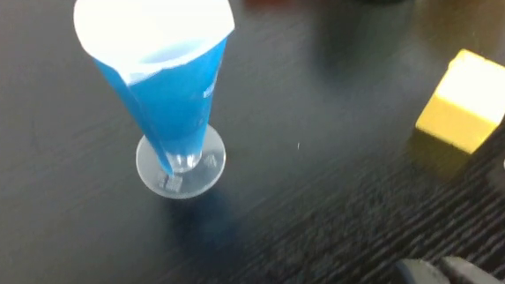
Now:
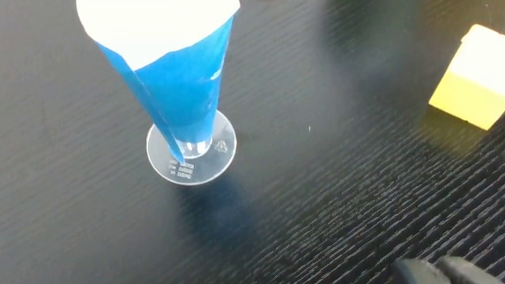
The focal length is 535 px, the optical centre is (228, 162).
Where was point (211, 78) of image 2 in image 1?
[204, 94]
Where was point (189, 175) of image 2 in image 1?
[178, 189]
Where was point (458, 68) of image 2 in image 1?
[444, 92]
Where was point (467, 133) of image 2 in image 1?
[451, 156]
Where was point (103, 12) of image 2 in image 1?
[100, 25]
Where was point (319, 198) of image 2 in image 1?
[305, 215]
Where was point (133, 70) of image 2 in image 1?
[127, 85]
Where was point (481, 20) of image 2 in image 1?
[468, 46]
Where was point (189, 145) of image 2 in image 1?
[178, 158]
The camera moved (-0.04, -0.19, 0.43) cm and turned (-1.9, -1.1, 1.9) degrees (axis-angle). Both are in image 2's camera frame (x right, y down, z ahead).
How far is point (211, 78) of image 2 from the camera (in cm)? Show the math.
Same point in image 1: (204, 94)
Lens distortion: small
Without the rotation = (204, 94) rotated by (1.9, 1.1, -1.9) degrees = (212, 77)
Shift in x = 212 - 211 = 1 px, too small to triangulate
Depth ≈ 22.3 cm
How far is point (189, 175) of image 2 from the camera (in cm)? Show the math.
Same point in image 1: (178, 189)
Lens distortion: small
Without the rotation = (178, 189) rotated by (1.9, 1.1, -1.9) degrees = (189, 173)
Shift in y = 173 - 175 = -2 px, too small to triangulate
Depth ≈ 30.5 cm
